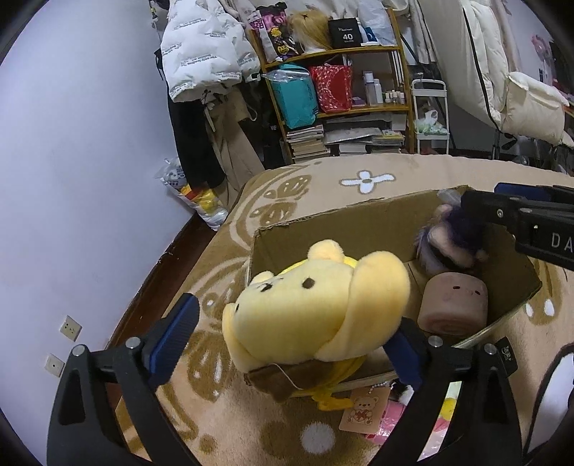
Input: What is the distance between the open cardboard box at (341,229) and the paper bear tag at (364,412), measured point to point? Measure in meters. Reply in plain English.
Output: As the crow flies, the open cardboard box at (341,229) to the paper bear tag at (364,412) is 0.185 m.
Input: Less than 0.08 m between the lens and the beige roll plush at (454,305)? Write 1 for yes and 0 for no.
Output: 0
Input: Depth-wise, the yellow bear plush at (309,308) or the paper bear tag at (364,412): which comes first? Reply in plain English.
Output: Of the yellow bear plush at (309,308) and the paper bear tag at (364,412), the shallower in depth is the yellow bear plush.
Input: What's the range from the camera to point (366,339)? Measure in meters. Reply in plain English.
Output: The range from the camera to point (366,339) is 0.075 m.
